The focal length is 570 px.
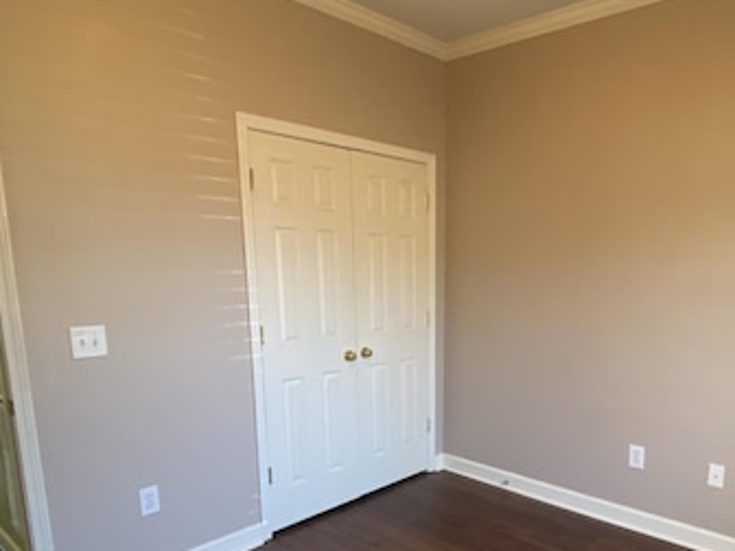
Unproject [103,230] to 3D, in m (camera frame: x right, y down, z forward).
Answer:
(-0.98, -0.14, 2.42)

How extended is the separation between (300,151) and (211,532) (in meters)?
1.89

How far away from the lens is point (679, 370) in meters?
2.51

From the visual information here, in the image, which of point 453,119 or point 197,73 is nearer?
point 197,73

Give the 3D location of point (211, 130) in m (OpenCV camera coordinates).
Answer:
(-0.63, -0.58, 2.71)

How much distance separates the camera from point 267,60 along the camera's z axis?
2899mm

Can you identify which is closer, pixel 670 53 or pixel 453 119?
pixel 670 53

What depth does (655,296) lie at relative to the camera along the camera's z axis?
2.62 m

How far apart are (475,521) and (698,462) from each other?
1.21m

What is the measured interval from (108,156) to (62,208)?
0.88ft

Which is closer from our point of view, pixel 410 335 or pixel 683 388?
pixel 683 388

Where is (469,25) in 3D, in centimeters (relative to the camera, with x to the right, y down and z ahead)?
(59, -132, 331)

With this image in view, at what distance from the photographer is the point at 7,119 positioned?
7.42 ft

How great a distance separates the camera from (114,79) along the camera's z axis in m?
2.49

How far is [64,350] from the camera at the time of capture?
91.4 inches

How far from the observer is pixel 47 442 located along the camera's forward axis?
2266 millimetres

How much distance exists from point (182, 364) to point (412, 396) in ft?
4.91

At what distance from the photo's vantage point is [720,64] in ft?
8.04

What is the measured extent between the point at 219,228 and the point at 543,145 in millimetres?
1737

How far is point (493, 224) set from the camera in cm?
341

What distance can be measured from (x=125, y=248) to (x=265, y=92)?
0.97m
